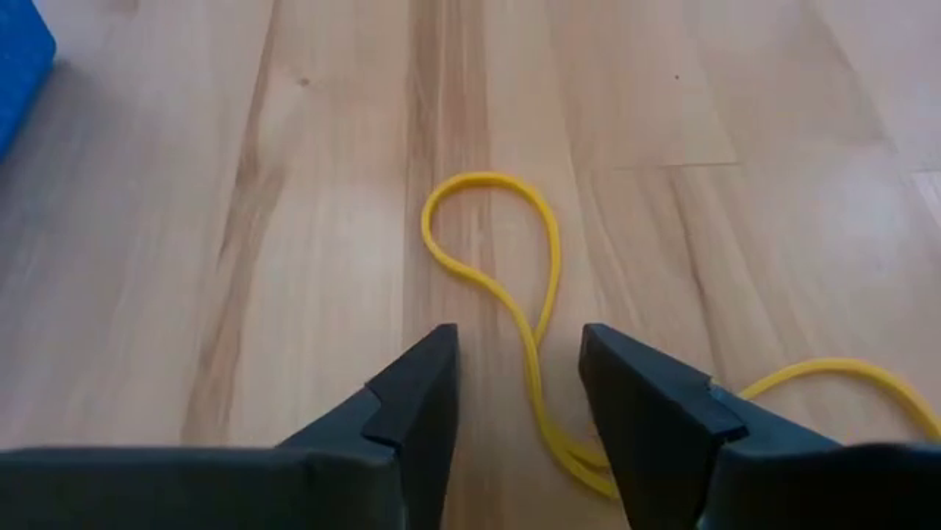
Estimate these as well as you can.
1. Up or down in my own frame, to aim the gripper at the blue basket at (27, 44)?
up
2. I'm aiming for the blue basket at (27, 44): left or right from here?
left
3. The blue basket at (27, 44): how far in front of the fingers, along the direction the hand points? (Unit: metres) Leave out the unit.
0.055
